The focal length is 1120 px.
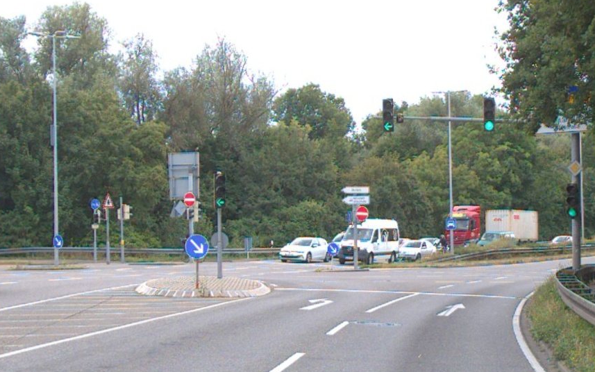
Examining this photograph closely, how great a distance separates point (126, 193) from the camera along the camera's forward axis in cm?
7849

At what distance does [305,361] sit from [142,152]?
6711cm

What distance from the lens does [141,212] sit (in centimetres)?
7898

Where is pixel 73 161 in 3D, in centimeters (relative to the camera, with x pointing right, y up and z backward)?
(-1485, 152, -7633)

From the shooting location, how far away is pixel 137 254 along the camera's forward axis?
77.2 meters

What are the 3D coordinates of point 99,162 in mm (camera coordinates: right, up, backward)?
(-13503, 1468, -78104)

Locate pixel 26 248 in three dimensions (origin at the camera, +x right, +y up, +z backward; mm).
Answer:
(-17892, -3996, -75766)

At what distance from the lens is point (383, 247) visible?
68.3m

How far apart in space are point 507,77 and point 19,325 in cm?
1634

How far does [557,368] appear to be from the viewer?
14253mm

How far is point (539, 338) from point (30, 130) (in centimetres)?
6125

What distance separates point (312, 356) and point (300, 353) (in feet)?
1.05

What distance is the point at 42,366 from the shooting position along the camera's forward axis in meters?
13.2

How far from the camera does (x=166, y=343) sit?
16523 millimetres

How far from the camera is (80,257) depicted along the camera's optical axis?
246ft

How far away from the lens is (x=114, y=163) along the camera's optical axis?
80.9m
